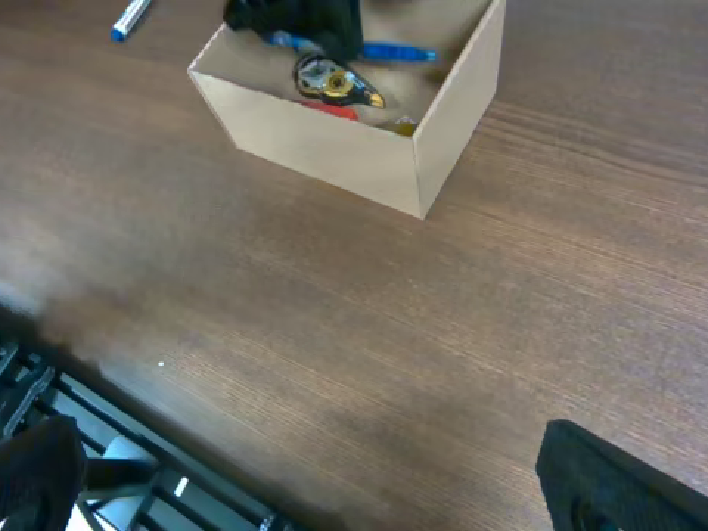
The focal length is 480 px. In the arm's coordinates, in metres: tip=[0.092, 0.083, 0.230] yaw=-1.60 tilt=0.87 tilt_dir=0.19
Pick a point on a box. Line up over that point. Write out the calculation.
Box: at (391, 167)
Spot straight below the gripper: (406, 463)
Gap right in the picture ≈ 0.007 m (measured in the arm's xy plane; from this camera angle, the point appears left of the landing spot)
Gap up in the picture ≈ 0.184 m
Picture right, in the arm's axes = (cos(yaw), sin(yaw)) = (cos(-1.60), sin(-1.60)) = (-0.029, -1.000)
Picture up, in the arm's axes = (-sin(yaw), cos(yaw)) = (1.000, -0.029)
Move = gap right · picture right + gap up · picture up = 0.007 · (-0.029, -1.000) + 0.184 · (1.000, -0.029) = (0.184, -0.012) m
Target = tip + move = (0.092, 0.083) + (0.184, -0.012) = (0.276, 0.071) m
Length of the move = √(0.184² + (-0.012)²) = 0.184 m
Lined up before moving (within 0.02 m)? 0.184 ≥ 0.02, so no
